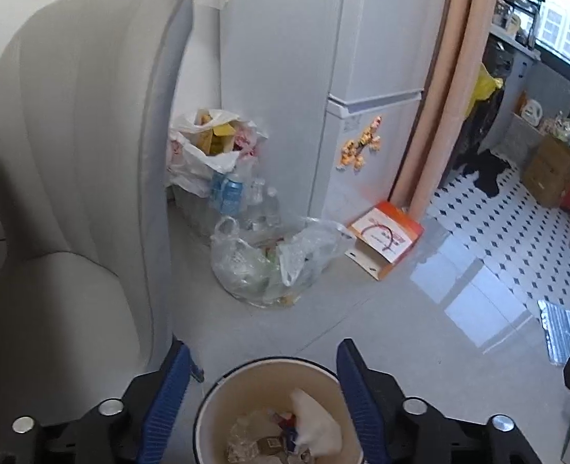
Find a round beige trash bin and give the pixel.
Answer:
[211, 452]

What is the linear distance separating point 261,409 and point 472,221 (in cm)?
140.7

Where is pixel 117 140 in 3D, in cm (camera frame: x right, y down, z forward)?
(-14.5, -8.5, 24.4)

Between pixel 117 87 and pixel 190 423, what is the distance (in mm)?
789

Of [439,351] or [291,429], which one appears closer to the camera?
[291,429]

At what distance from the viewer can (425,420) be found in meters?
0.066

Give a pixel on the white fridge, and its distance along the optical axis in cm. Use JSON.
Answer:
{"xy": [365, 66], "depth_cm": 67.1}

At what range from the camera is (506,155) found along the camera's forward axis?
2154 mm

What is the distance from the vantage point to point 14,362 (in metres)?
0.341

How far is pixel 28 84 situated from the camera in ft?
1.124

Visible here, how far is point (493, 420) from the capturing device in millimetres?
64

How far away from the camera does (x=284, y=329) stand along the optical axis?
0.929m

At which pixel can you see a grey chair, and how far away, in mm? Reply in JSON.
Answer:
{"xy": [82, 184], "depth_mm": 407}

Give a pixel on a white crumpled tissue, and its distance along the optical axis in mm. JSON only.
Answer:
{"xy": [316, 424], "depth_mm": 522}

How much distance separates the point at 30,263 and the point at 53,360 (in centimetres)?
23.4

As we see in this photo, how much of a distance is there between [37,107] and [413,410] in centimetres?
57.1

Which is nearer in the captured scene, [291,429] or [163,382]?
[163,382]

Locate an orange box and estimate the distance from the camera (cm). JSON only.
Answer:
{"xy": [386, 238], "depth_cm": 109.5}

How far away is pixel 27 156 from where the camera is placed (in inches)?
15.65

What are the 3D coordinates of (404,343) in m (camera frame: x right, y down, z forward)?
(0.396, 0.351, 0.935)

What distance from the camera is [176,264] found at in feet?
3.444

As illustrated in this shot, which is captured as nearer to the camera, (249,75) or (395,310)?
(249,75)
